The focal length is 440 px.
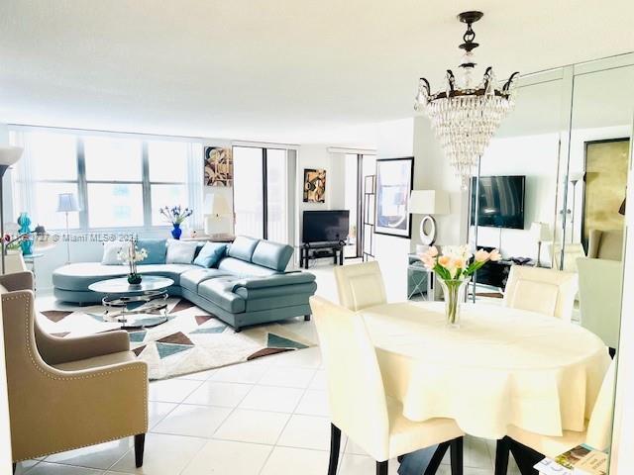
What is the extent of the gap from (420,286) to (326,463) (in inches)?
136

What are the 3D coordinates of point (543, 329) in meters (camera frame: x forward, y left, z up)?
(2.36, -1.22, -0.49)

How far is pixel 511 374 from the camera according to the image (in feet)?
5.93

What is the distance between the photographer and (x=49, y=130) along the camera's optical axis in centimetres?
633

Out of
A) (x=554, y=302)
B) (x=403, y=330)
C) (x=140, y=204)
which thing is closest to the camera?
(x=403, y=330)

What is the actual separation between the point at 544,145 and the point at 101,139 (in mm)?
6185

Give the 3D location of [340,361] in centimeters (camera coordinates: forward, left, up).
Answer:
(205, -11, -58)

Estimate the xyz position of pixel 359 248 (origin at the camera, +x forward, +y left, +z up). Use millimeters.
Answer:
(9656, -928, -251)

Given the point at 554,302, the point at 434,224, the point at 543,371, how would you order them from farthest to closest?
the point at 434,224 > the point at 554,302 > the point at 543,371

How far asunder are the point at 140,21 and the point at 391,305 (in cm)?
224

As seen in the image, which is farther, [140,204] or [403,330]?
[140,204]

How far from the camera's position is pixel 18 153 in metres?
2.83

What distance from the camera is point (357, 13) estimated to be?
2291 mm

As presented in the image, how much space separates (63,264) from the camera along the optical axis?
6656 millimetres

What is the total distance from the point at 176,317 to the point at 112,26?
349 cm

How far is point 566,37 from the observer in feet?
8.66

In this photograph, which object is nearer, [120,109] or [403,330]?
[403,330]

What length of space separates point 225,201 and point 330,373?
18.6 ft

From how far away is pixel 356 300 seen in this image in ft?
10.3

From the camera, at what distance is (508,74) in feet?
11.6

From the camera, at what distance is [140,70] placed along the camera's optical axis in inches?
133

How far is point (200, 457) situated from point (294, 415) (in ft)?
2.29

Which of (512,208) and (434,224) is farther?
(434,224)
